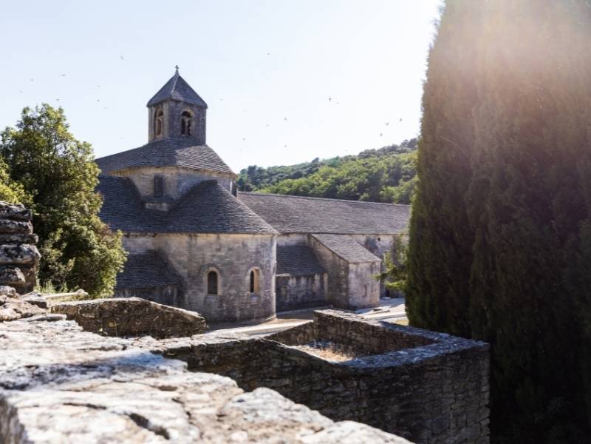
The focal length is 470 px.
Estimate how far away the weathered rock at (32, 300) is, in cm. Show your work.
Endpoints: (19, 297), (49, 307)
Real size ~ 39.3 cm
Size in pixels = sqrt((49 - 19)**2 + (307 - 297)**2) = 32 px
Distance from the camera = focal length * real size / size in pixels = 470 * 39.3 / 32 = 577.2 cm
